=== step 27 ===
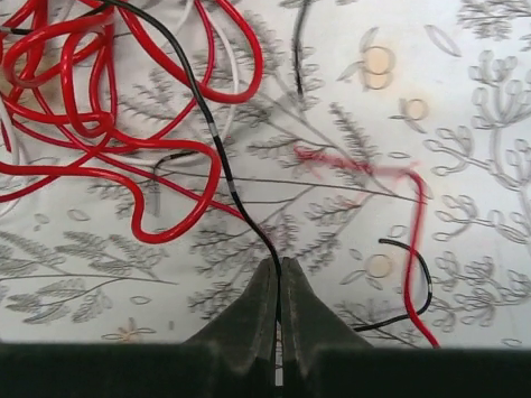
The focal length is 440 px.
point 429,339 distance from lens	16 centimeters
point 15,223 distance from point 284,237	10 centimeters
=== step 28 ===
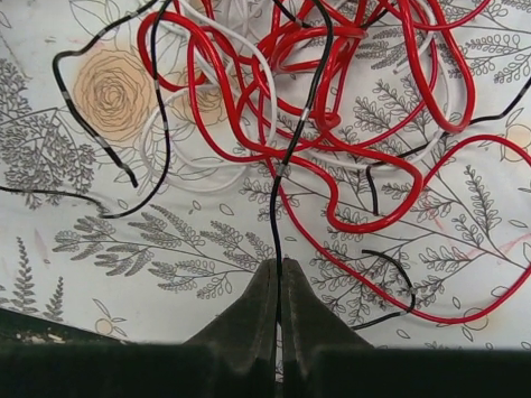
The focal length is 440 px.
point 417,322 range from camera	17 centimeters
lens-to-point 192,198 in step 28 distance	19 centimeters
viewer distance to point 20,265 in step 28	21 centimeters
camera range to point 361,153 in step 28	16 centimeters
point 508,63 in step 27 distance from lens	14 centimeters
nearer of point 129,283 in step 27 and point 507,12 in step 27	Point 507,12 in step 27
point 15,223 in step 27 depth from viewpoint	16 centimeters
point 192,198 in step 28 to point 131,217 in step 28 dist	3 centimeters
